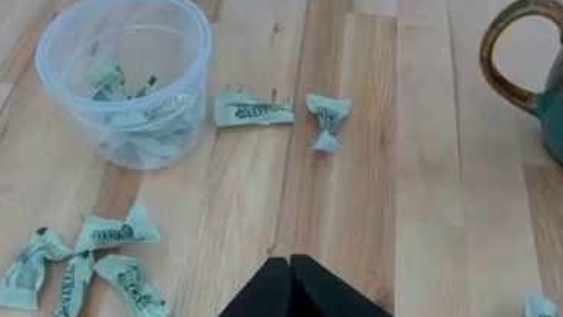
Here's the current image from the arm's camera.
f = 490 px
What's the depth of the spot at 376,134 in this frame? Answer: Roughly 0.366 m
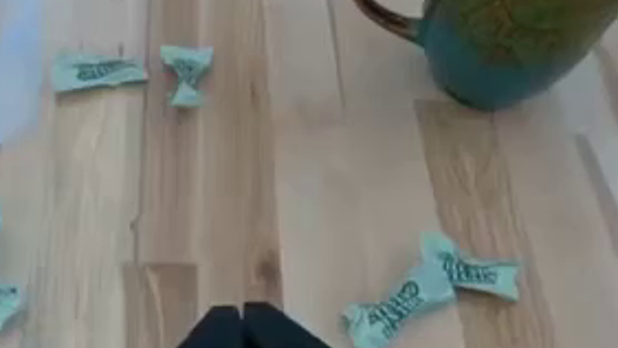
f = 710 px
What's the depth of the spot at 289,291 in this frame? Answer: Roughly 0.365 m
